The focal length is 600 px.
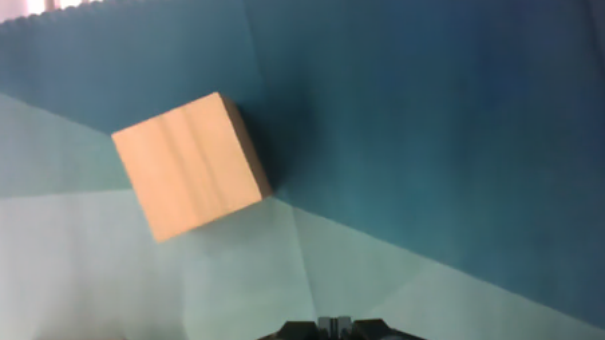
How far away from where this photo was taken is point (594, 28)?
36.2cm

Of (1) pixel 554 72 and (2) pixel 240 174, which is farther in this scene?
(1) pixel 554 72

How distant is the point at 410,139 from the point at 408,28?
2.69 inches

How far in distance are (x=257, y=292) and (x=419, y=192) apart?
0.116 meters

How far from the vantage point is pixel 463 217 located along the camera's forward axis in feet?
1.197

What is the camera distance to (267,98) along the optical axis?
370 millimetres

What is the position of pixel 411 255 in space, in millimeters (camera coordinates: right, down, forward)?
(67, 52, 366)

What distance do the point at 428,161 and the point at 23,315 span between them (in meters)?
0.260

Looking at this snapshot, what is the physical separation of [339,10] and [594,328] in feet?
0.820

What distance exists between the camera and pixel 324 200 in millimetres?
368

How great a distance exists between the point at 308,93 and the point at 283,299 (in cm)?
12.6

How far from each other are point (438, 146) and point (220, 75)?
0.140 meters

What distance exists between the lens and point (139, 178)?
314 millimetres

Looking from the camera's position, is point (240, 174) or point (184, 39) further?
point (184, 39)

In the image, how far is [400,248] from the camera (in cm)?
36.6

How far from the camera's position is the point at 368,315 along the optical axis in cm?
36.7

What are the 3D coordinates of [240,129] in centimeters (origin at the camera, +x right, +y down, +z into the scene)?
(-3.5, -2.3, 34.0)

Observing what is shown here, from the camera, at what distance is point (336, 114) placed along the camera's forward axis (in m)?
0.368

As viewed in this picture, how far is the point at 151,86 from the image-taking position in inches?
14.68

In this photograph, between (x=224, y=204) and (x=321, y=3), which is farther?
(x=321, y=3)

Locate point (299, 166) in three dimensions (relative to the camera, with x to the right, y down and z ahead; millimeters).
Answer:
(-2, -2, 369)
